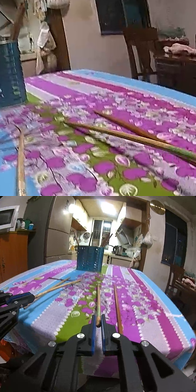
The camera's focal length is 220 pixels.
Query: Which has the larger depth value, the point at (105, 89) or the point at (194, 28)?
Result: The point at (194, 28) is further.
Query: please estimate depth for the chair located at (141, 49)
Result: It's about 85.5 inches away.
Query: How far does the camera sit from the point at (117, 50)?
Result: 81.4 inches from the camera.
Query: depth from camera for the point at (78, 194)
Result: It's 7.1 inches away.
Query: How far is the point at (127, 182) from where the picture was taken?
Result: About 7.7 inches.
Query: Checking: how far is the point at (143, 195) from my camera right now?
Result: Roughly 7.0 inches.
Query: What's the camera's distance to the point at (42, 184)?
Result: The point at (42, 184) sits about 7.6 inches away.
